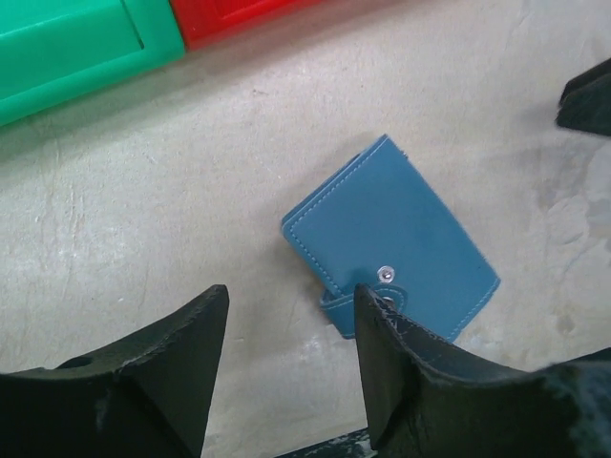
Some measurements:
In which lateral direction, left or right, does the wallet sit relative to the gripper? right
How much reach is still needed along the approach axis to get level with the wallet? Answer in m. 0.042 metres
